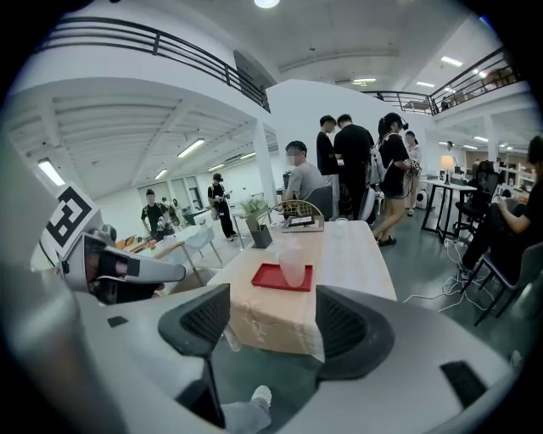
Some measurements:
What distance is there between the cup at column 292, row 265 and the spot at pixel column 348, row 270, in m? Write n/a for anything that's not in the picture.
0.192 m
